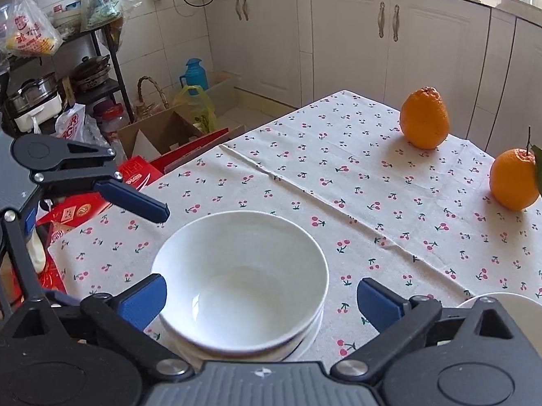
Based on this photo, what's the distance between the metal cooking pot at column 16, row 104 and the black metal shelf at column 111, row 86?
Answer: 48.8 cm
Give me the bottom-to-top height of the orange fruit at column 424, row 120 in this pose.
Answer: 8.7 cm
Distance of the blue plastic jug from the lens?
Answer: 161.6 cm
